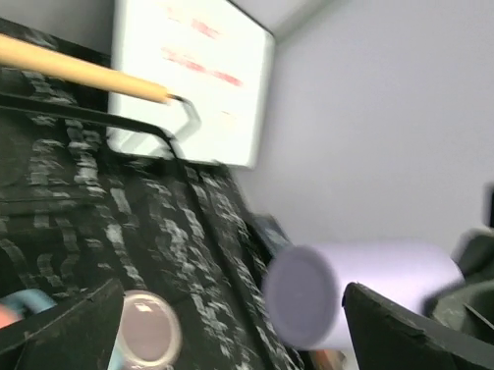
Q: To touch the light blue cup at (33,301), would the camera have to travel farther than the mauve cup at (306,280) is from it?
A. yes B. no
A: A. yes
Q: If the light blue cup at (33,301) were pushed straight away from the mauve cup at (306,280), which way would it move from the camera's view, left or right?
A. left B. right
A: A. left
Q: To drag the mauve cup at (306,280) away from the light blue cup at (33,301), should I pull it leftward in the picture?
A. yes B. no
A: B. no
